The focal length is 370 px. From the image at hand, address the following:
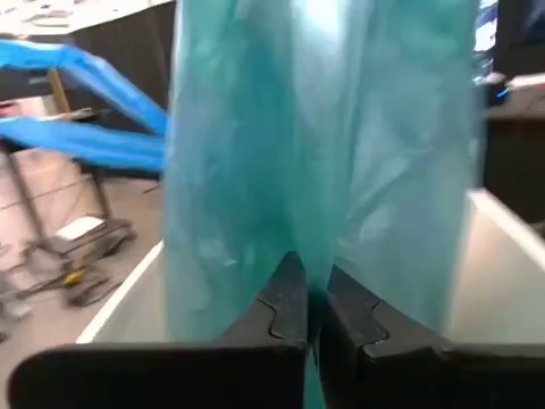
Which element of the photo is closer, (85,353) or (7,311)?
(85,353)

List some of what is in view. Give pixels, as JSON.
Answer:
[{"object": "teal bag", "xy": [305, 148]}]

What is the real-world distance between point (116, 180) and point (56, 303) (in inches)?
99.97

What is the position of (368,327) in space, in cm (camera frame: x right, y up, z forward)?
(1.7, -2.1, 6.3)

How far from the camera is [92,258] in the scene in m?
2.640

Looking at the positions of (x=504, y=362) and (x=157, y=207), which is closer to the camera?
(x=504, y=362)

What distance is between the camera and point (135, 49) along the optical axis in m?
3.192

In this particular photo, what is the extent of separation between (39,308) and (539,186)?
8.054 ft

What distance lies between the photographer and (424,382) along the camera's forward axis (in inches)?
1.58

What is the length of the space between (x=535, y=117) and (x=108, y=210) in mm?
2955

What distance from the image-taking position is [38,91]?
2.284 metres

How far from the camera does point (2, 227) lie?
2.621 metres

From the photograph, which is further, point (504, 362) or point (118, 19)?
point (118, 19)

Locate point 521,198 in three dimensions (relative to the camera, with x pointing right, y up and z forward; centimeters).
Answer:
(57.5, 1.4, 83.7)

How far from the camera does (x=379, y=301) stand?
7.4 cm

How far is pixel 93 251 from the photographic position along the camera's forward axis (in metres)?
2.673

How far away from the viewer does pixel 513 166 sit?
2.652 feet

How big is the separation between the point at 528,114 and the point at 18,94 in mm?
2576
